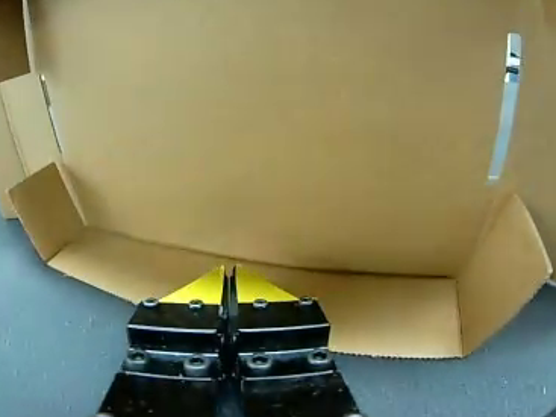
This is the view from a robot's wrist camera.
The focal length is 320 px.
Point (135, 294) vs point (417, 346), which is nearer the lens? Tell me briefly. Answer: Pretty sure it's point (417, 346).
Point (81, 131) vs point (94, 62), which is nearer the lens? Tell me briefly. Answer: Pretty sure it's point (94, 62).
What's the depth to point (396, 343) (centimetres)? Tell me briefly. Answer: The depth is 9.7 centimeters.
Measure point (135, 294) to point (417, 346), straight line. I need it in centimetres. Tell me briefly. Answer: Around 11.0 centimeters, point to point.
So how far away from us is point (68, 328) in this picture (centimetres)? Tell me briefly. Answer: About 10.0 centimeters.
